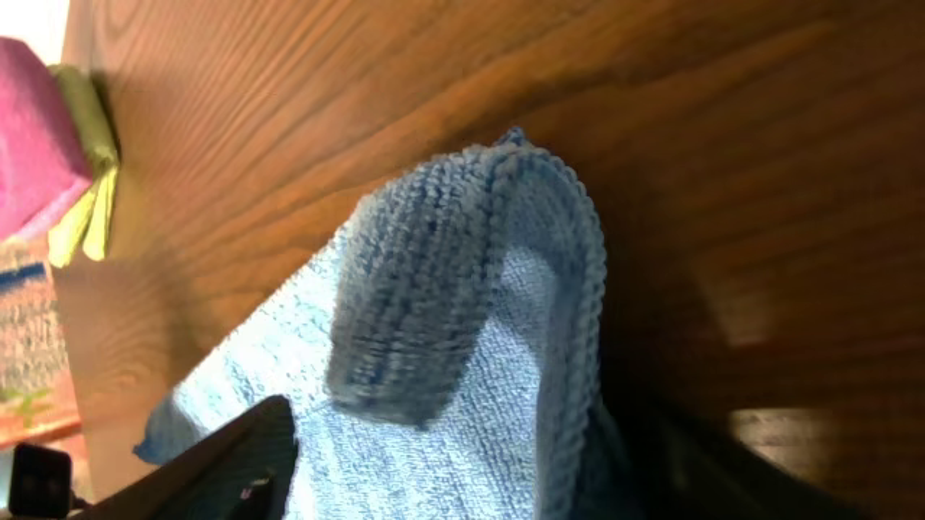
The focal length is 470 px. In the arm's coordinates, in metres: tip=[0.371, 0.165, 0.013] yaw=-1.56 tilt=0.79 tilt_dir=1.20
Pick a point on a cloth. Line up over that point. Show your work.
Cloth: pixel (44, 165)
Spot straight below the gripper: (516, 397)
Offset right in the picture ~ -0.402 m
Offset up in the picture ~ 0.059 m
Picture right, in the arm's axes = (cos(yaw), sin(yaw)) = (cos(-1.56), sin(-1.56)) = (0.011, -1.000)
Picture up, in the arm's axes = (-sin(yaw), cos(yaw)) = (1.000, 0.011)
Move = offset right * picture right + offset up * picture up = -0.402 * (0.011, -1.000) + 0.059 * (1.000, 0.011) = (0.055, 0.403) m
New position = tip + move = (0.371, 0.165) + (0.055, 0.403) = (0.426, 0.568) m
Distance to move = sqrt(0.055**2 + 0.403**2) = 0.407 m
Lined up to begin with (within 0.02 m)? 0.407 >= 0.02, so no
